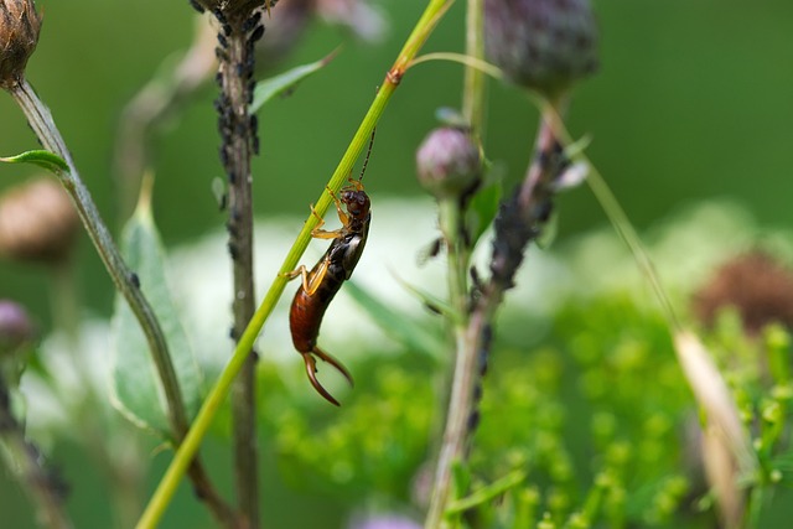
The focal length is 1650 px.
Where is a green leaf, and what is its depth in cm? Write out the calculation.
Location: (133, 341)
Edges: (143, 192), (157, 432)
Span in pixels = √((157 − 143)² + (432 − 192)²) = 240 px
Real span ≈ 1.8 cm
Depth = focal length × real span / span in pixels = 1650 × 1.8 / 240 = 12.4 cm
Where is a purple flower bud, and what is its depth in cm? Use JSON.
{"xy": [447, 162], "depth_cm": 12.6}
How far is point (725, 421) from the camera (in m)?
0.125
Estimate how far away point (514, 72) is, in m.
0.125
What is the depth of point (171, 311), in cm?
12.5
